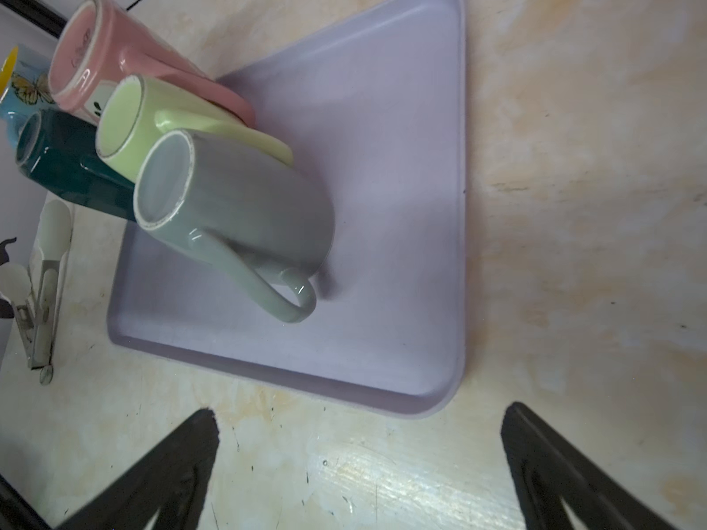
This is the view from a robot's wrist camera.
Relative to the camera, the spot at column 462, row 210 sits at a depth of 18 cm.
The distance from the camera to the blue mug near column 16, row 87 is 34 cm.
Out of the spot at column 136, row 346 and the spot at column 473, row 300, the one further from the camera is the spot at column 136, row 346.
